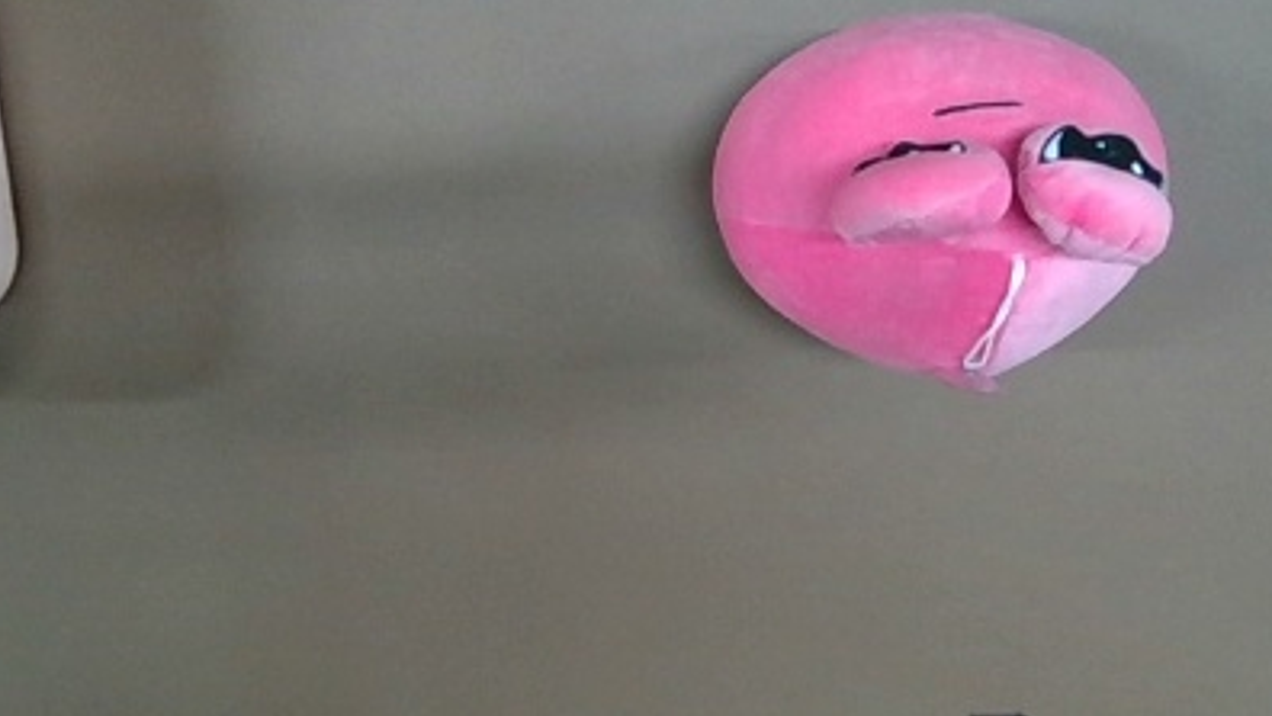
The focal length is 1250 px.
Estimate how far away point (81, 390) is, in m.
0.661
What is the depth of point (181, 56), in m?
0.610
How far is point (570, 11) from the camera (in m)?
0.593
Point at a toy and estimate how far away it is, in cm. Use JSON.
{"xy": [939, 181], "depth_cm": 41.2}
